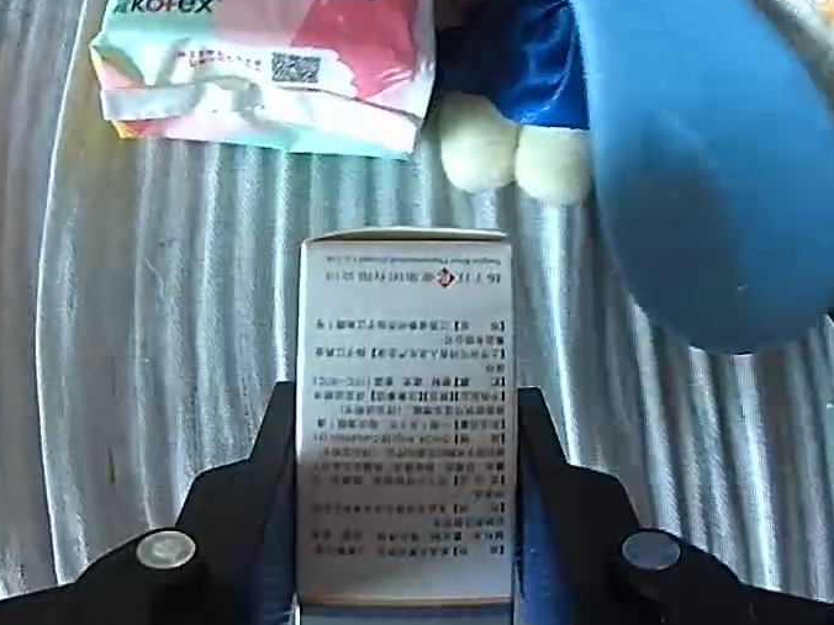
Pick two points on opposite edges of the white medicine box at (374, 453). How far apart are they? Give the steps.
Real size ~ 3.1 cm
Endpoints: (295, 453), (517, 453)
Size in the image = 517 - 295 = 222 px
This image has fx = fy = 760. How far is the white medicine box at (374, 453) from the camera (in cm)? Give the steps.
Depth = focal length * real size / size in the image = 760 * 3.1 / 222 = 10.6 cm
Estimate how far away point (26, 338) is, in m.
0.14
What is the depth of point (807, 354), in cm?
14.9
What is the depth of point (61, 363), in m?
0.14
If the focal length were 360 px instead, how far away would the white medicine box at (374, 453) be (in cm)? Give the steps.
Depth = focal length * real size / size in the image = 360 * 3.1 / 222 = 5.0 cm
